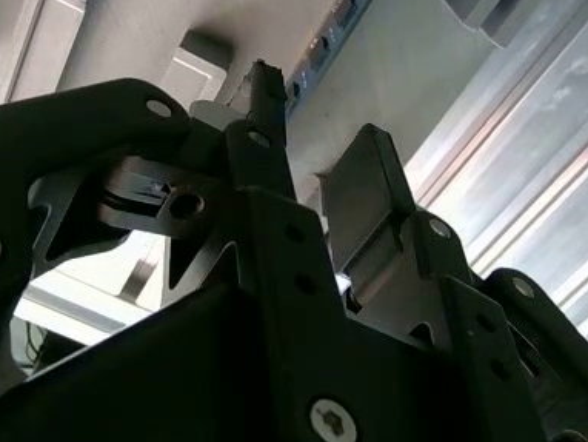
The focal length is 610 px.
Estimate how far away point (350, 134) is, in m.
0.21
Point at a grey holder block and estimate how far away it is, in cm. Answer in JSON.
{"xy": [56, 2], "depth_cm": 18.4}
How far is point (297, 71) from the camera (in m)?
0.20
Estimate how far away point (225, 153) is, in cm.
11.4
